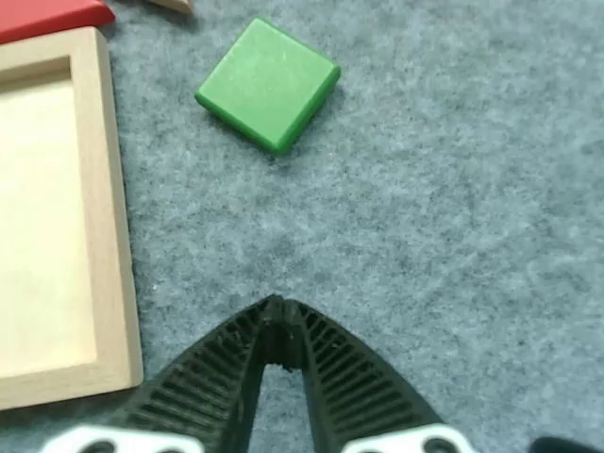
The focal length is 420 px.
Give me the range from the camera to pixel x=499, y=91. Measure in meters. 0.145 m
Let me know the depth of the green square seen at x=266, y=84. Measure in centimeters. 13.9 cm
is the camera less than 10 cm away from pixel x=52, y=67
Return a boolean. False
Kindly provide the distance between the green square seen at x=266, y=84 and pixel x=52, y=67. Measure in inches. 3.0 in
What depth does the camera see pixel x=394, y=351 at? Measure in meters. 0.133 m
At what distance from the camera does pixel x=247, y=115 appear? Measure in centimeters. 13.8 cm
